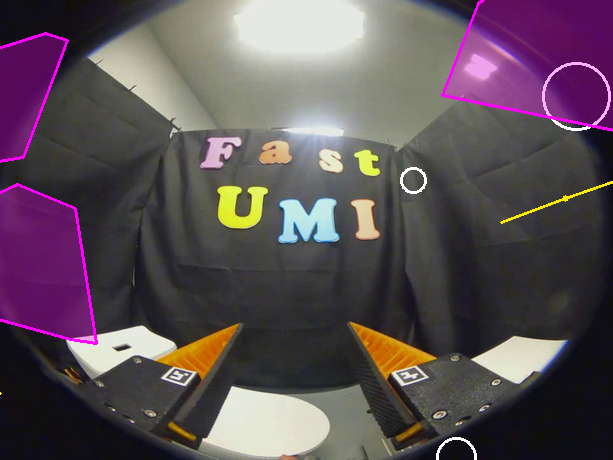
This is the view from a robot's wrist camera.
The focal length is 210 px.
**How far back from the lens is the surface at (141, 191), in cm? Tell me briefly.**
The surface at (141, 191) sits 104.2 centimeters from the camera.

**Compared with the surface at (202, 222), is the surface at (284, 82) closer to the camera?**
No

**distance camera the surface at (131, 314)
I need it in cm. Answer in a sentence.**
From the viewpoint of this photo, the surface at (131, 314) is 76.1 centimeters away.

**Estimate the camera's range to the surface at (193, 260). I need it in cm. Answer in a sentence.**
The surface at (193, 260) has a depth from the camera of 107.5 centimeters.

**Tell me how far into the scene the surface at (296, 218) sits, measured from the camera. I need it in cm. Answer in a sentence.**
In camera coordinates, the surface at (296, 218) has a depth of 126.2 centimeters.

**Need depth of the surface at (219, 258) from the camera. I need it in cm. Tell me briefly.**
The scene depth at the surface at (219, 258) is 111.5 centimeters.

